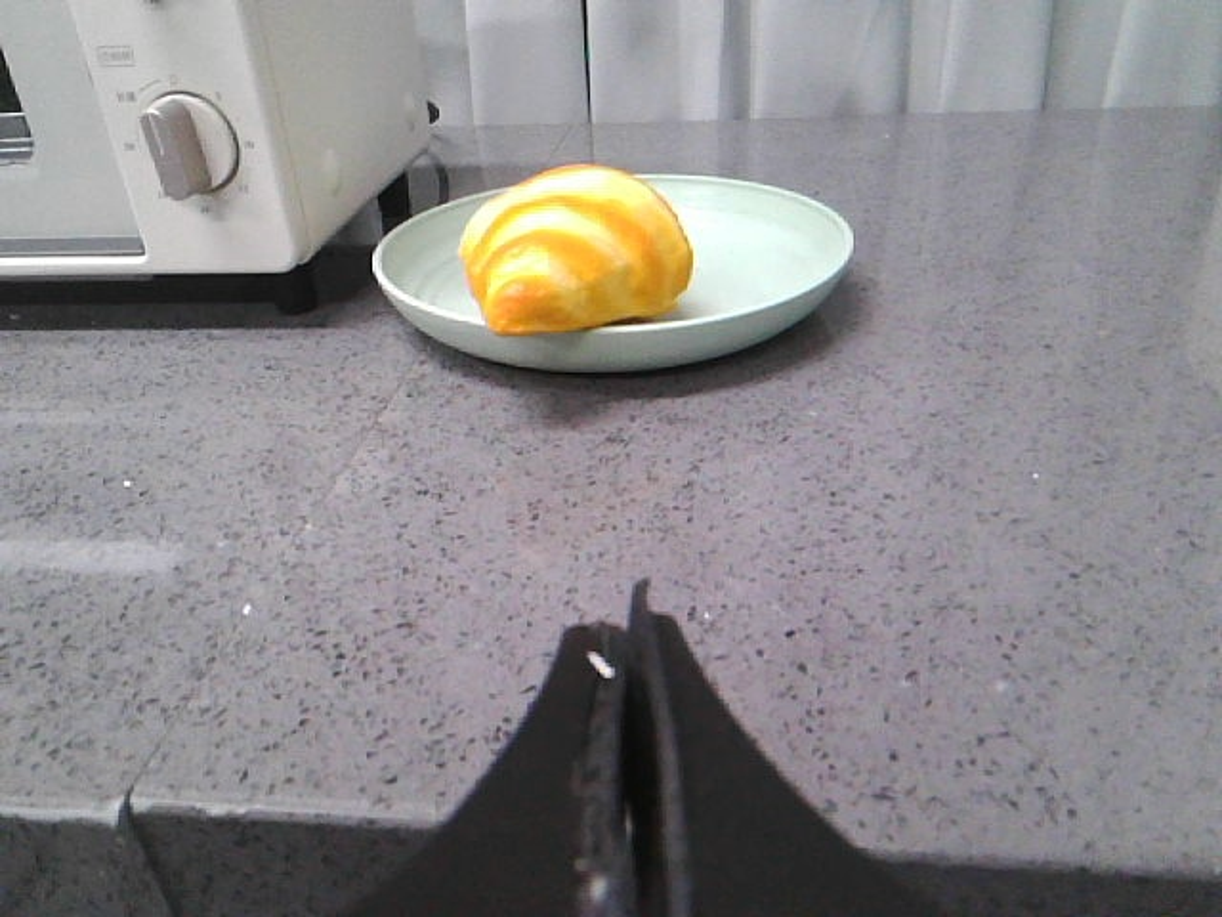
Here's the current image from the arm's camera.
Prompt: What are the coordinates, in cm, of the bread in a camera-centered frame with axes x right, y down, z forward?
Response: (-0.9, -5.9, 29.8)

